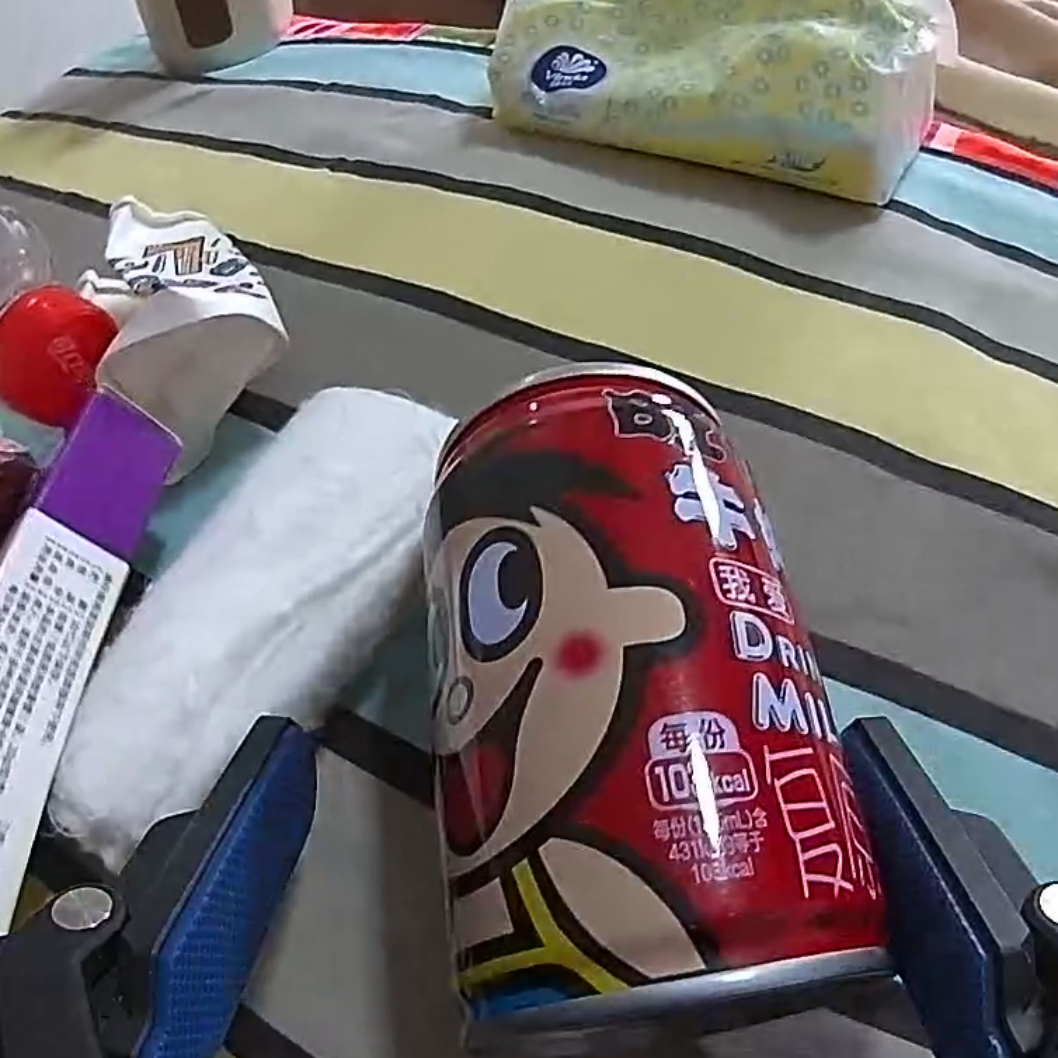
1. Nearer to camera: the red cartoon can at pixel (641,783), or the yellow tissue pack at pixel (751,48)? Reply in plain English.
When the red cartoon can at pixel (641,783) and the yellow tissue pack at pixel (751,48) are compared by distance to the camera, the closer is the red cartoon can.
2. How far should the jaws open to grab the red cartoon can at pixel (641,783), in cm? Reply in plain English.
The span of the red cartoon can at pixel (641,783) from edge to edge is 4.7 cm.
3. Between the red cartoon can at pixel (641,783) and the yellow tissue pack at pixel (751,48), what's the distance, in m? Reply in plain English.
The real-world distance between the red cartoon can at pixel (641,783) and the yellow tissue pack at pixel (751,48) is approximately 0.223 m.
